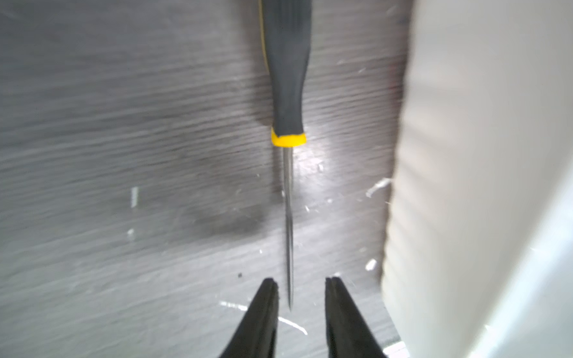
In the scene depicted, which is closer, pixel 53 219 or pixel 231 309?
pixel 53 219

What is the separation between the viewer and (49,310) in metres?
0.10

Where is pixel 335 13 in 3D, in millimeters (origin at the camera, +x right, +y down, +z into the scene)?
(17, -53, 70)

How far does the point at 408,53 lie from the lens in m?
0.08

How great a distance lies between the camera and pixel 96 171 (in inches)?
3.11

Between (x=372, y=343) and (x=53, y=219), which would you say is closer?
(x=372, y=343)

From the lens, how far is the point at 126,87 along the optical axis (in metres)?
0.07

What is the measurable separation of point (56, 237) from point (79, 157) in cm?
3.5

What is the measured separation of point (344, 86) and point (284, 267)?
0.311ft

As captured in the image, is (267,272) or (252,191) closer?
(252,191)

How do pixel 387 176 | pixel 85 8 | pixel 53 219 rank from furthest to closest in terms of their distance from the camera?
1. pixel 387 176
2. pixel 53 219
3. pixel 85 8

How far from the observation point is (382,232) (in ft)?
0.43

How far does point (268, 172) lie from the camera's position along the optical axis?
0.09 metres

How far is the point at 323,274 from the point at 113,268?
10.6 centimetres

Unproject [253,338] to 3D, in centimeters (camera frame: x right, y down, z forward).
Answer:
(-0.9, 4.3, 6.5)

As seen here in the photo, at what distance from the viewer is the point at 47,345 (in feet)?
0.37

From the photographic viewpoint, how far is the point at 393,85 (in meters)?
0.09

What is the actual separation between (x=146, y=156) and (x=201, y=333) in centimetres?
10.9

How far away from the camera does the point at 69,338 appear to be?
0.374ft

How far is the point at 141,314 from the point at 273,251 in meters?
0.07

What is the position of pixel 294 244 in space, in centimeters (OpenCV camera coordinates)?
(0.5, 3.3, 11.9)

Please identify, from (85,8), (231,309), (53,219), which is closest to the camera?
(85,8)

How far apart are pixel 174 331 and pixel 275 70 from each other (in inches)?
5.56
